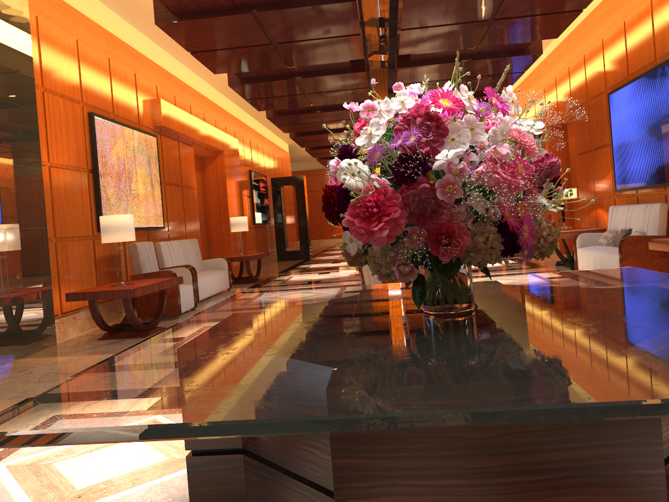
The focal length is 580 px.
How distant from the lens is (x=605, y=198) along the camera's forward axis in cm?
907

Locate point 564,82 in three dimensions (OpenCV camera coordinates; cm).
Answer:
(419, -264, 1053)

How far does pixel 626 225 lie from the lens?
24.8 ft

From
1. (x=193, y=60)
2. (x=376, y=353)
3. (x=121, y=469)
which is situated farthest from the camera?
(x=193, y=60)

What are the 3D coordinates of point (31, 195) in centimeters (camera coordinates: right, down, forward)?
(-297, -32, 566)

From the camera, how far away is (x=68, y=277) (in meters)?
6.30

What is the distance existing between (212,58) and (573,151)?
24.6 ft

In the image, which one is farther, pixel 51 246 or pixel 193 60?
pixel 193 60

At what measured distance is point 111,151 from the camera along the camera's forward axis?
742 centimetres

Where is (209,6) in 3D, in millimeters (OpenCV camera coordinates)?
(-1310, -2319, 6062)

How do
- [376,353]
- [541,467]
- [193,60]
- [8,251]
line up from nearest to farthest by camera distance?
[541,467] < [376,353] < [8,251] < [193,60]

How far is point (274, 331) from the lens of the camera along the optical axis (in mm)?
1482

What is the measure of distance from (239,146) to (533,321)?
44.5 feet

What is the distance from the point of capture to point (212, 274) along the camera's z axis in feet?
29.3

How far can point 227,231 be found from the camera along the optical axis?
40.7 ft

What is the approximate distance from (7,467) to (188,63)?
9.13 m

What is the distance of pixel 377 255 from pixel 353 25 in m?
5.84

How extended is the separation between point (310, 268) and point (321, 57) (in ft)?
20.7

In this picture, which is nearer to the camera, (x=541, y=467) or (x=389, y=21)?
(x=541, y=467)

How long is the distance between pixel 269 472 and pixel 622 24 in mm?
8481

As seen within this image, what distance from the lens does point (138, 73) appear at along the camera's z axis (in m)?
8.64

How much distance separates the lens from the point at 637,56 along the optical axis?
24.7 feet
